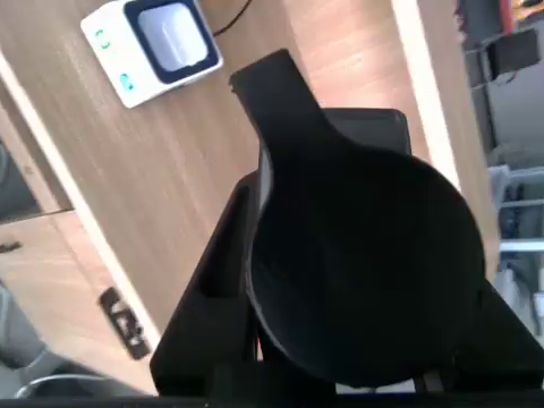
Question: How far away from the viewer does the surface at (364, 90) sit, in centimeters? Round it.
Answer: About 64 cm from the camera.

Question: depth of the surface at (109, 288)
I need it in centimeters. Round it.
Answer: That's 44 cm.

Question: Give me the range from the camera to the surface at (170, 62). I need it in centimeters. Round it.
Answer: That's 40 cm.

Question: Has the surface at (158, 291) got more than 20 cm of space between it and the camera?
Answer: yes

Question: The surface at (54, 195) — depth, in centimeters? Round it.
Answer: The depth is 43 cm.

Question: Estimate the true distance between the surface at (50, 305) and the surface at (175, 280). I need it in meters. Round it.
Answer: About 0.31 m apart.

